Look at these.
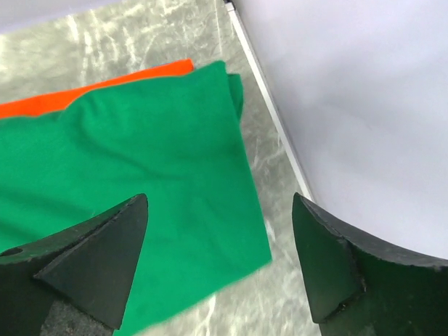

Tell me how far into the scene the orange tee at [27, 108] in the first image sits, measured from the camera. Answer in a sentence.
Relative to the camera, the orange tee at [27, 108] in the first image sits at a depth of 23.9 cm.
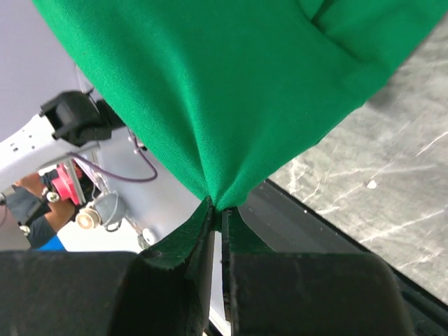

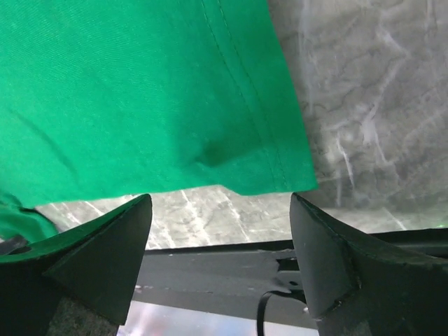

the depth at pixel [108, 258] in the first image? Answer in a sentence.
The range from the camera to pixel [108, 258] in the first image is 10.3 cm.
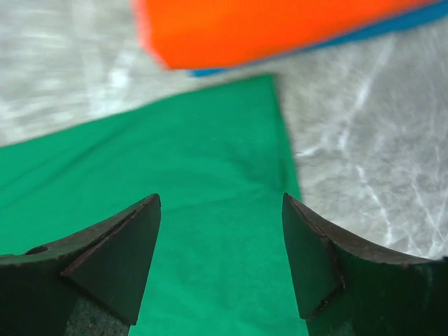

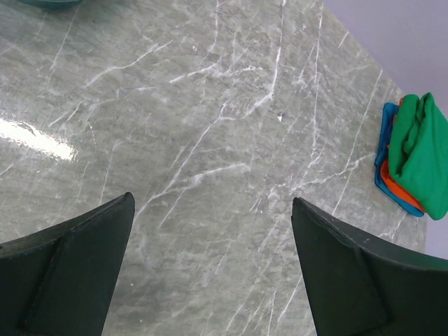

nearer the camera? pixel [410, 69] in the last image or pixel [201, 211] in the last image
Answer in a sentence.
Of the two, pixel [410, 69] in the last image and pixel [201, 211] in the last image, the one nearest the camera is pixel [201, 211] in the last image.
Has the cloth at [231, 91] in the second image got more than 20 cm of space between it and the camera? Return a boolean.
false
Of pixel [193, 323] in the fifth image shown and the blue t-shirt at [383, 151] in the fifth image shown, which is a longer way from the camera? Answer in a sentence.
Between pixel [193, 323] in the fifth image shown and the blue t-shirt at [383, 151] in the fifth image shown, the one lying at greater depth is the blue t-shirt at [383, 151] in the fifth image shown.
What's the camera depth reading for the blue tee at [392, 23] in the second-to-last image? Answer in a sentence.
The estimated depth of the blue tee at [392, 23] in the second-to-last image from the camera is 19.7 cm.
